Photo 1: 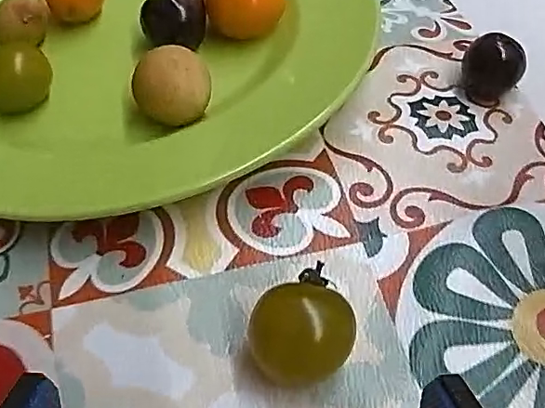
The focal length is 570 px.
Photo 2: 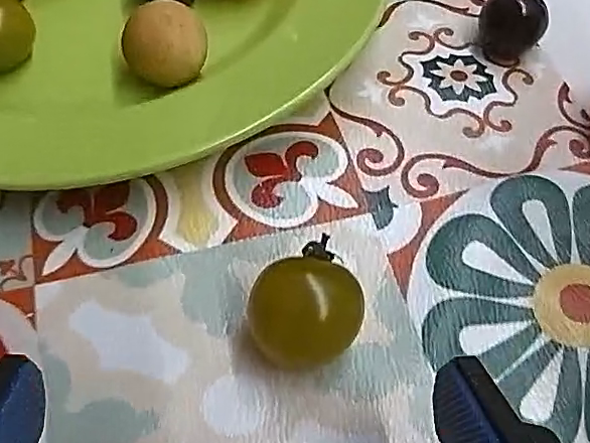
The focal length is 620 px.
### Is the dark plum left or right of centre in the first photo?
right

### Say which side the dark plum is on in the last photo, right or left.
right

